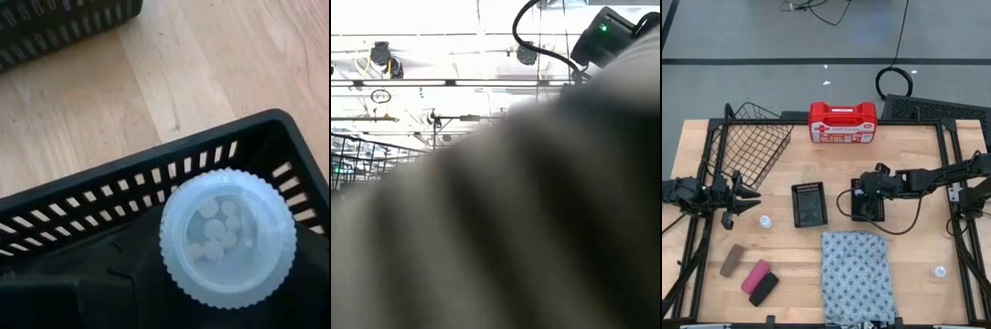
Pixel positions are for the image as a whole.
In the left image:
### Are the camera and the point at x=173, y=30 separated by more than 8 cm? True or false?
true

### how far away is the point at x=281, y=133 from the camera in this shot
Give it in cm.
11.0 cm

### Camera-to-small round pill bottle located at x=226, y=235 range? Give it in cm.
6.3 cm

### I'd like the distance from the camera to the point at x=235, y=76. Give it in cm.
18.2 cm

